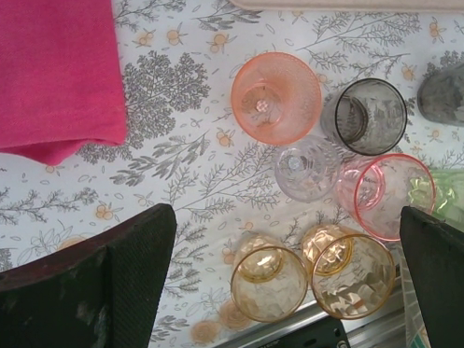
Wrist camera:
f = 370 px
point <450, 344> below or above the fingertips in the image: Below.
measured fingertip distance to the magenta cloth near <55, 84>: 0.29 metres.
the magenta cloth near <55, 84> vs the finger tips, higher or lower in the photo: Higher.
